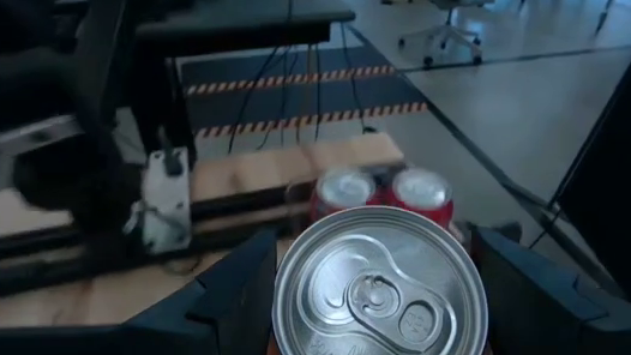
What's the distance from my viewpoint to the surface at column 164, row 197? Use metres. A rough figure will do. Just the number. 0.49
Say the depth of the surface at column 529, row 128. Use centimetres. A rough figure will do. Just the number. 216
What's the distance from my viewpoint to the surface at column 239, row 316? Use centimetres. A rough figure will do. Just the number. 7
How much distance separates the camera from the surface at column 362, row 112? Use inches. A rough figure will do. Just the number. 88
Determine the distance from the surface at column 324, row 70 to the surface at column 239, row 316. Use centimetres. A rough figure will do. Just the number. 274
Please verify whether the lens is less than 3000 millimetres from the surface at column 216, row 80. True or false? True.
